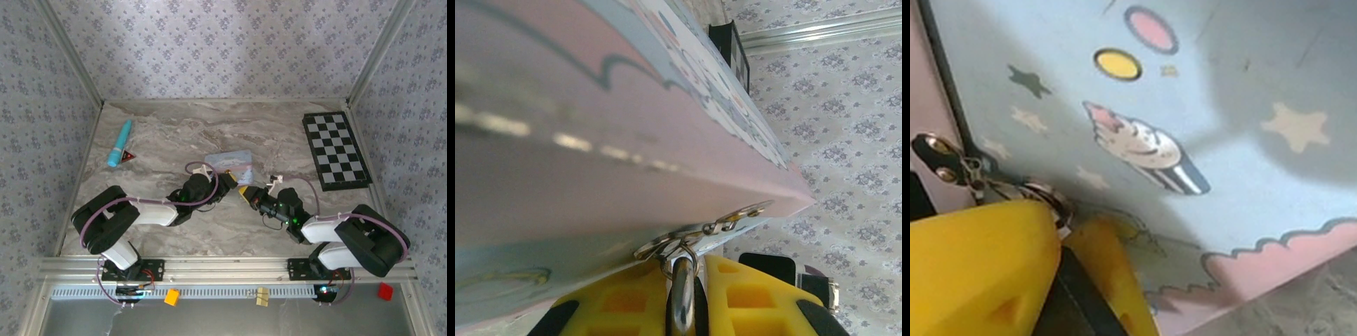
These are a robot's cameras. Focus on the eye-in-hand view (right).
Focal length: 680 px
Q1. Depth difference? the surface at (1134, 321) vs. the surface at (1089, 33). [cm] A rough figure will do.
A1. 4 cm.

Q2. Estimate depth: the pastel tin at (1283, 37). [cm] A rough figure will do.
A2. 7 cm.

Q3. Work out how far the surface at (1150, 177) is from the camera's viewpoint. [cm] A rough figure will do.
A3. 10 cm.

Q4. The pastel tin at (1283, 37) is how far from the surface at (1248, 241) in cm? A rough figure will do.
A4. 4 cm.

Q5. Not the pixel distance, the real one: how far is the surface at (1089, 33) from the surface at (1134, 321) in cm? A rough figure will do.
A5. 6 cm.

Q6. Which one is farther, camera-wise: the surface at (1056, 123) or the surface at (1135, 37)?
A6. The surface at (1056, 123).

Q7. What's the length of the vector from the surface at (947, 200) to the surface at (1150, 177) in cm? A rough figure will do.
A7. 6 cm.

